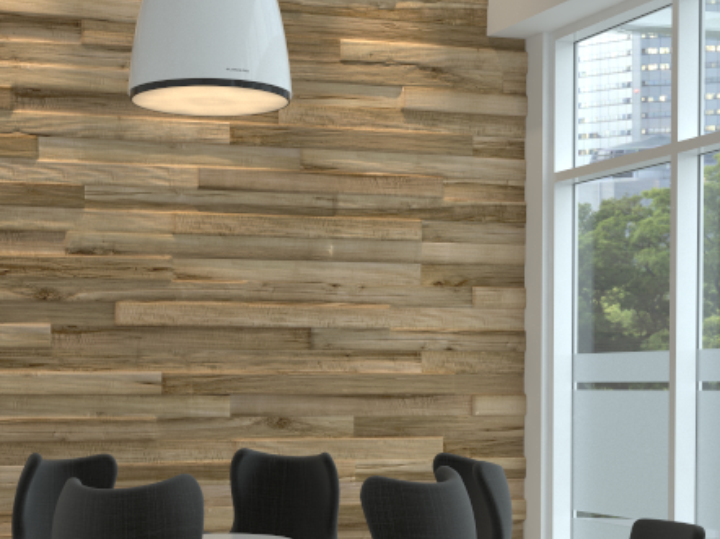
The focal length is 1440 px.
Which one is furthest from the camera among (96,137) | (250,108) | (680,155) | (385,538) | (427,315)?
(427,315)

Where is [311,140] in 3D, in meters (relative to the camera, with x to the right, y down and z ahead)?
(-0.36, -0.96, 11.08)

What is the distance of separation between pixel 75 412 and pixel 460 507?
444 cm

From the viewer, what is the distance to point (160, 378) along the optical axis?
10.6m

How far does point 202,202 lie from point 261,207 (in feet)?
1.47

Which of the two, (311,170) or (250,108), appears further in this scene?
(311,170)

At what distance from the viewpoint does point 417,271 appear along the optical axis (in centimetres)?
1130

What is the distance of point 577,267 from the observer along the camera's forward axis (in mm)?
11305

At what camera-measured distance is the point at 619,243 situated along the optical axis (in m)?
10.8

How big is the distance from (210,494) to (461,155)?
3279mm

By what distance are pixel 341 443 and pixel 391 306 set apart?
44.6 inches

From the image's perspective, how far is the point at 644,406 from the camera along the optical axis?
10.4 metres

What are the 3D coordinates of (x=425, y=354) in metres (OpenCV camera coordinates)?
(0.51, 0.66, 11.26)

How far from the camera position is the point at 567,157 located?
37.4 feet

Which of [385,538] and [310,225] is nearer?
[385,538]

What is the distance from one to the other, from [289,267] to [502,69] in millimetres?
2341

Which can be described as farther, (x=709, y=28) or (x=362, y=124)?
(x=362, y=124)

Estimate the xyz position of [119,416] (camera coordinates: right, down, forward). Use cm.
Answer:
(-176, 107, 1051)

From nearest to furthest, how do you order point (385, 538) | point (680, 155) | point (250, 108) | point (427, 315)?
1. point (385, 538)
2. point (250, 108)
3. point (680, 155)
4. point (427, 315)

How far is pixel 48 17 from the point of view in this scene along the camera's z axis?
34.7 feet

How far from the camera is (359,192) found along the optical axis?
439 inches

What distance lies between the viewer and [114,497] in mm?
6279

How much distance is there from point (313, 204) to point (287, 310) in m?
0.84
